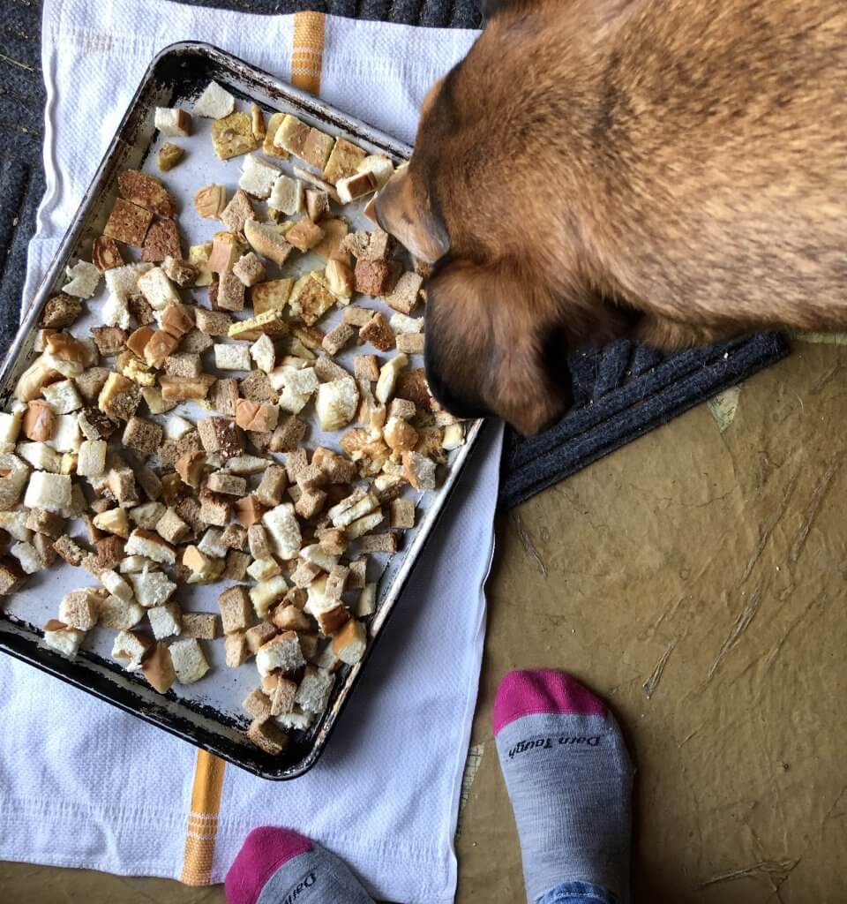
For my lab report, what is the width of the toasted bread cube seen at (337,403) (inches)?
approx. 1.1 inches
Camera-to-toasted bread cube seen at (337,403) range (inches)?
approx. 36.0 inches
